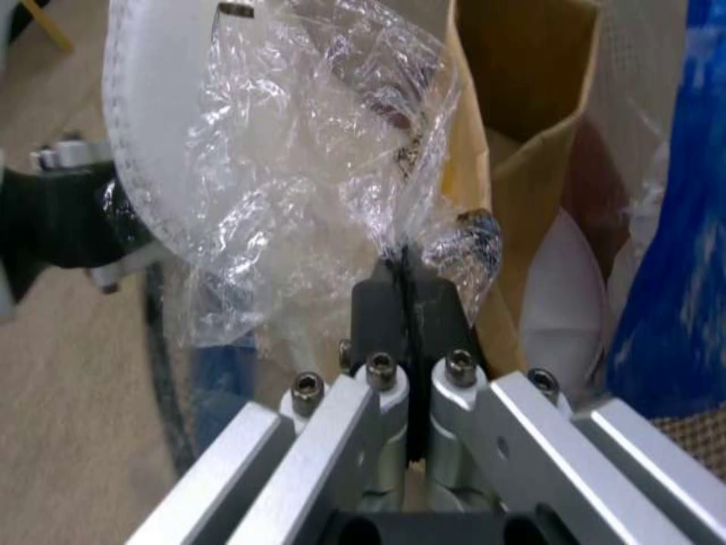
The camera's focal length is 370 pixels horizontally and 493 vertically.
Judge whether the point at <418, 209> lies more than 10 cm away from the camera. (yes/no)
Yes.

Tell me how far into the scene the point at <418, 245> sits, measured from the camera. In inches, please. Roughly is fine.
Its depth is about 5 in.

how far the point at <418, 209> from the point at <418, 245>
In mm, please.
The distance is about 11 mm.

